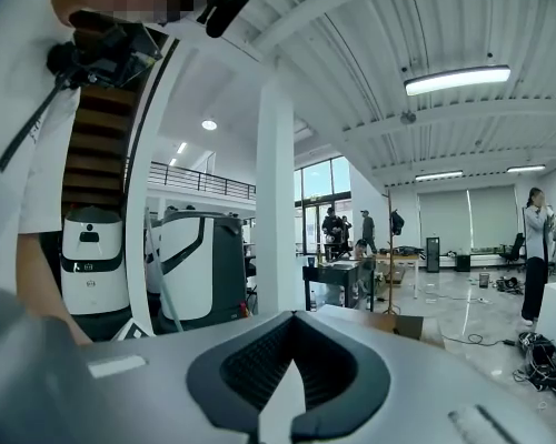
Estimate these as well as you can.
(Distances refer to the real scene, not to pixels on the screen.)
range the spot at (420, 312) to the spot at (211, 189) - 8.19 m
the spot at (276, 279) distance from the spot at (398, 110) - 2.67 m
Distance (the spot at (220, 268), the spot at (324, 100)) - 2.31 m
